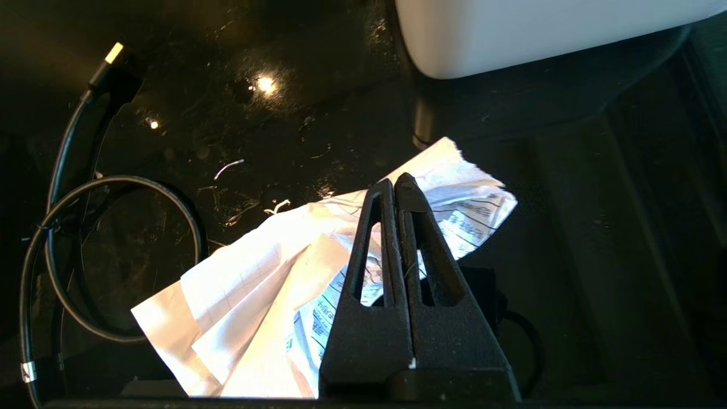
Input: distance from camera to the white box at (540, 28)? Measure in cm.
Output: 13.5 centimeters
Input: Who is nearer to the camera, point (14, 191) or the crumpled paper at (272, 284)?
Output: The crumpled paper at (272, 284)
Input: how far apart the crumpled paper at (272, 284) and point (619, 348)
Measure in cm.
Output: 15.3 centimeters
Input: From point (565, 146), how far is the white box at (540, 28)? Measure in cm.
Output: 5.8 centimeters
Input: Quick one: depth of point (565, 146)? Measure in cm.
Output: 16.7 centimeters
